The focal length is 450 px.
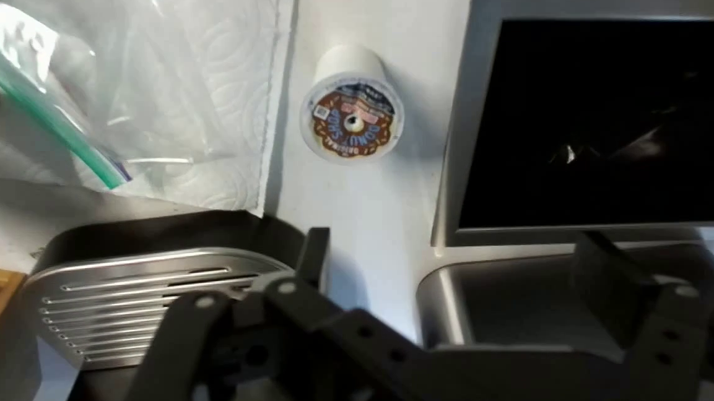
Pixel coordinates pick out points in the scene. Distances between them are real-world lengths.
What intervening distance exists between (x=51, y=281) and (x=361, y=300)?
0.223m

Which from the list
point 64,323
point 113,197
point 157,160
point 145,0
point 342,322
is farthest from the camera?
point 64,323

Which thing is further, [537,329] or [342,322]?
[537,329]

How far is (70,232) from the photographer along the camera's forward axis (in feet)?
1.015

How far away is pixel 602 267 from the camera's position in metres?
0.139

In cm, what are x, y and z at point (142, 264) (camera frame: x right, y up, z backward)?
(-13.3, -4.0, -28.4)

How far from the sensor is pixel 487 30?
0.230 m

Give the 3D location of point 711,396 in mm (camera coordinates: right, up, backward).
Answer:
(212, -117, -269)

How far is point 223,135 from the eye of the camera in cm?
26.3

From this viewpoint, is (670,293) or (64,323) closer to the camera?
(670,293)

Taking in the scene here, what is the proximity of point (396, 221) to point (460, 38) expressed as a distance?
0.137 metres

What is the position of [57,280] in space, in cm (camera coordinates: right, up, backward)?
(-18.8, -5.0, -29.0)

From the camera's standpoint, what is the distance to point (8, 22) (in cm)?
17.7

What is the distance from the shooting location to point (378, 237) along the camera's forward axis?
338 mm

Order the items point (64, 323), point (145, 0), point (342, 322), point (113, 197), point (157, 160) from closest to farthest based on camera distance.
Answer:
point (342, 322)
point (145, 0)
point (157, 160)
point (113, 197)
point (64, 323)

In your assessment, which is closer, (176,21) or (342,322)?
(342,322)

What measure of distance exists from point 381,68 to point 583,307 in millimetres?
230

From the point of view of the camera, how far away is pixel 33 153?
0.880 feet

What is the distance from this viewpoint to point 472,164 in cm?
29.0

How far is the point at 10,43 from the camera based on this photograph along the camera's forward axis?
0.181 m

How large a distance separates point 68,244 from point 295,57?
0.645ft

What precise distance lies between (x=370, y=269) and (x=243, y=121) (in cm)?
16.3

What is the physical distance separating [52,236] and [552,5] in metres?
0.345
